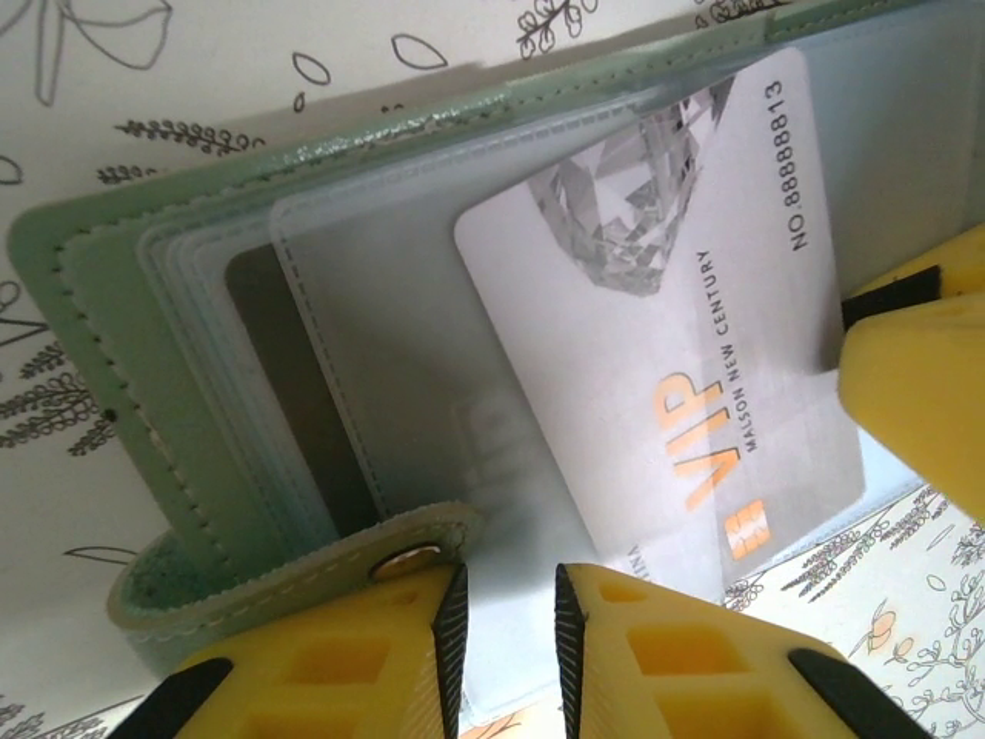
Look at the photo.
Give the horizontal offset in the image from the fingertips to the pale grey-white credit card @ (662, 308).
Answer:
2.3 cm to the right.
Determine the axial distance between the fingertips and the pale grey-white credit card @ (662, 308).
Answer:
1.5 cm.
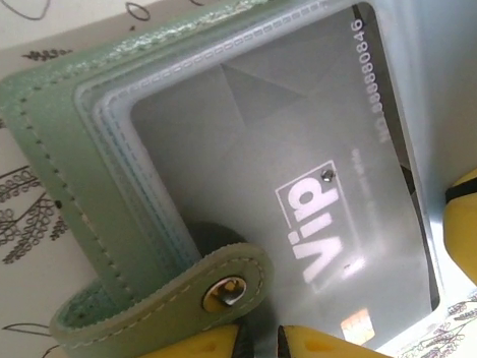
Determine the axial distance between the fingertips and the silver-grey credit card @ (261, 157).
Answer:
0.8 cm.
